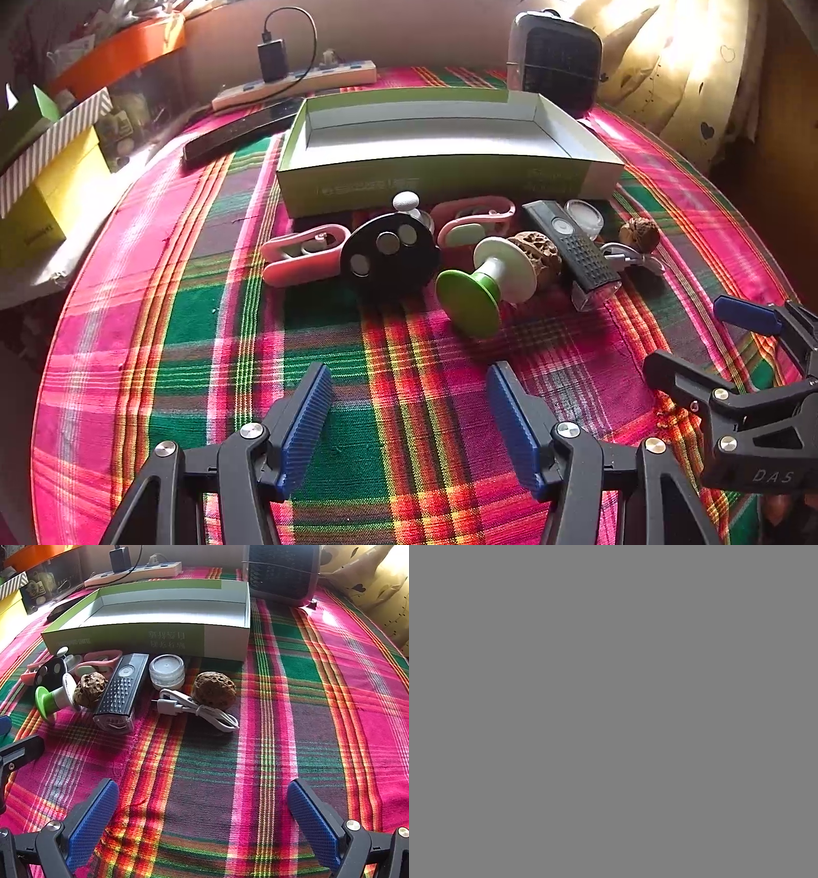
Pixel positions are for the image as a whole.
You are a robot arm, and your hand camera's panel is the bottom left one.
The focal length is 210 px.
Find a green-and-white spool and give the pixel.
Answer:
(52, 697)

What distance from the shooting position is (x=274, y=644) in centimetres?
21.0

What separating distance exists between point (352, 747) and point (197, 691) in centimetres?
12.2

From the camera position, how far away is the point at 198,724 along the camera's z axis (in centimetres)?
14.5

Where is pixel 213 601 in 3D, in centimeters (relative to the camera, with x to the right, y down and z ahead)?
(1.4, -16.1, 27.9)

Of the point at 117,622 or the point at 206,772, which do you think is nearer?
the point at 206,772

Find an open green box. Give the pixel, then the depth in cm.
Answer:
[148, 637], 18.1 cm

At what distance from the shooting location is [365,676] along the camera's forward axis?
0.182m

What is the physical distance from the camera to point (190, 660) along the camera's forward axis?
0.620ft

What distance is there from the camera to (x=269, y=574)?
0.258 metres

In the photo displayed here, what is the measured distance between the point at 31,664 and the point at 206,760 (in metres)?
0.225

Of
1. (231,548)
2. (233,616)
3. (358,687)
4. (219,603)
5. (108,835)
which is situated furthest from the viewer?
(231,548)

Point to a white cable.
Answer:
(199,711)

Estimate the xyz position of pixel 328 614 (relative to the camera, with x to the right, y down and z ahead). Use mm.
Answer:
(210, -166, 287)

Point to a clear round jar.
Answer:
(167, 670)

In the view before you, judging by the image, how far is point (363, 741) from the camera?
13.1cm

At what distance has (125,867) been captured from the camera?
8.4cm

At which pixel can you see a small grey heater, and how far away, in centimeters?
[281,566], 24.0 centimeters

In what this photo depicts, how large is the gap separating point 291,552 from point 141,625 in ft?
0.786

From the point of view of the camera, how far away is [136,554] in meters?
0.505

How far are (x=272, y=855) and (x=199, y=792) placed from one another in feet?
0.180

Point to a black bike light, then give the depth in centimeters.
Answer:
(122,694), 13.4 centimeters

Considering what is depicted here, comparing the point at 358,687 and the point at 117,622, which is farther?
the point at 117,622
